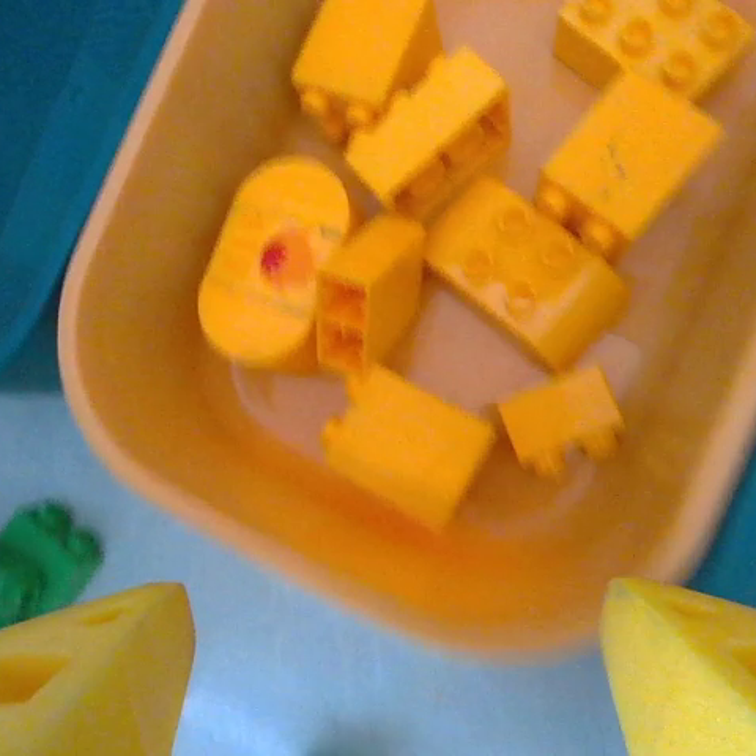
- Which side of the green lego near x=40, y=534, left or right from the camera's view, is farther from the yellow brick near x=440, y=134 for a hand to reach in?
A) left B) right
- A
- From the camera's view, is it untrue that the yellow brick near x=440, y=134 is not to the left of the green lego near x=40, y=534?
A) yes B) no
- B
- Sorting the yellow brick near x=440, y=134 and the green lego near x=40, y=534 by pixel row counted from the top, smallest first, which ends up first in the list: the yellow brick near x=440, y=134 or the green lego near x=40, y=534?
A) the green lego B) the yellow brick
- B
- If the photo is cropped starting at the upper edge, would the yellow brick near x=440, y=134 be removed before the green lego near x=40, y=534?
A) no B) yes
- B
